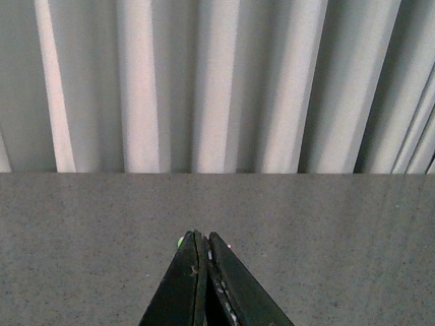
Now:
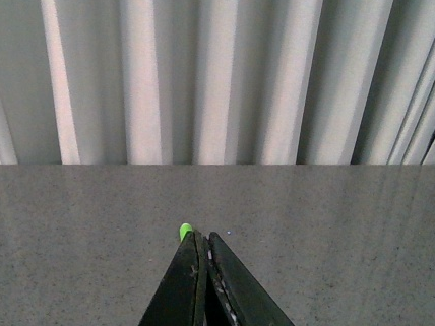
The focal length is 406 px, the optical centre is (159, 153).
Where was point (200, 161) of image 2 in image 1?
[200, 170]
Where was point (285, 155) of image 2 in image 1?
[286, 166]
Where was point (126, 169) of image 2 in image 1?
[123, 177]
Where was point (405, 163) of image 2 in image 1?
[409, 172]
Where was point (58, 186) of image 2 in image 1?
[52, 195]
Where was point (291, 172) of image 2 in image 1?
[292, 181]
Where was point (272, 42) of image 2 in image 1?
[274, 48]
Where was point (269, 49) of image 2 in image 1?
[271, 55]
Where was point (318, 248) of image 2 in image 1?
[321, 263]
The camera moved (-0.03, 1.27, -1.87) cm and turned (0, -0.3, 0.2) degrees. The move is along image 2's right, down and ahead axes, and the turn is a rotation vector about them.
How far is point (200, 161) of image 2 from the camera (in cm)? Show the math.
Match in image 1: (200, 170)
Lens distortion: small
Without the rotation = (200, 170) rotated by (0, 0.3, -0.2) degrees = (202, 170)
Disparity in y = 170 - 161 = 9 px, too small to triangulate
Depth ~ 68.3 cm
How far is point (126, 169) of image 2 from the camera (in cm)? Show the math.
Match in image 1: (123, 177)
Lens distortion: small
Without the rotation = (123, 177) rotated by (0, 0.3, -0.2) degrees = (125, 177)
Disparity in y = 177 - 169 = 8 px, too small to triangulate
Depth ~ 66.3 cm
